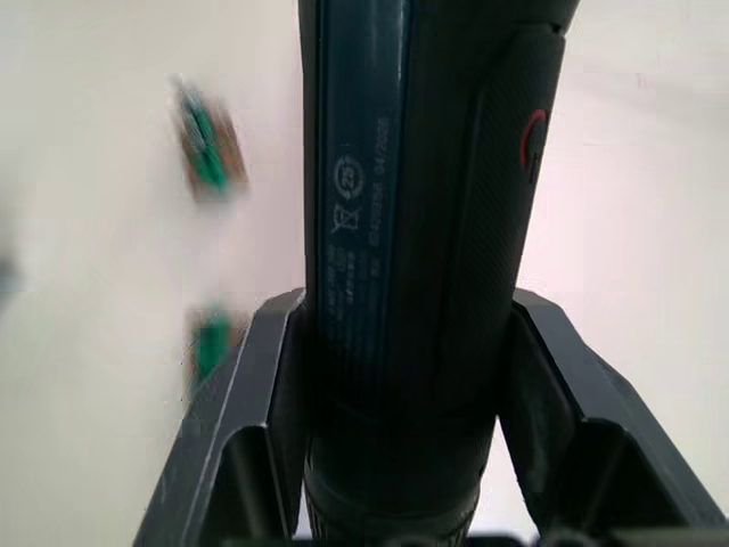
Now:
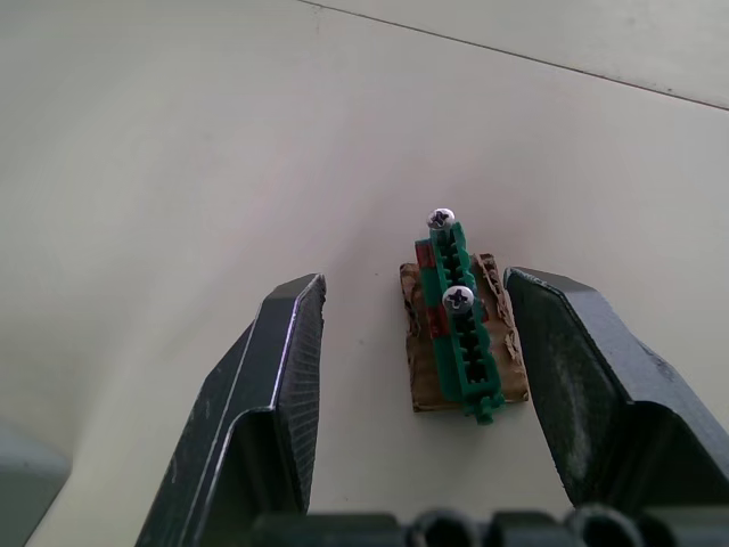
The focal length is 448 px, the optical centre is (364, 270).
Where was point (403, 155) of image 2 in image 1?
[198, 62]
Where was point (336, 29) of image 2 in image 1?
out of view
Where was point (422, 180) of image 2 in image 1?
[210, 77]
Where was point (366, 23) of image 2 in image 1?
out of view
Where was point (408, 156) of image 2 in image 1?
[200, 62]
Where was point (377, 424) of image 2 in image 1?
[201, 206]
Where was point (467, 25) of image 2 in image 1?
out of view
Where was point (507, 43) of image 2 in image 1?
out of view
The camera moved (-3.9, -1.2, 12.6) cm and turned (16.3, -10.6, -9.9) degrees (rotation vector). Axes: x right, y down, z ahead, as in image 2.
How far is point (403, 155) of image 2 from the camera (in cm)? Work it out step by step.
Match in image 1: (198, 62)
Lens distortion: small
Corrected for the turn = (198, 62) rotated by (-16.3, 10.6, 9.9) degrees = (320, 192)
Parallax in x = 320 − 403 = -83 px
Pixels from centre = 320 − 364 = -44 px
Depth = (focal length × move right − pixels from centre × move ahead) ÷ parallax = (448 × (-3.9) − (-44) × 12.6) ÷ (-83) = (-1747.2 − (-554.4)) ÷ (-83) = -1192.8 ÷ (-83) = 14.4 cm
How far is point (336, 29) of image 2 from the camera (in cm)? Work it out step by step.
Match in image 1: out of view, so can't triangulate
Estimated depth ≈ 17.9 cm
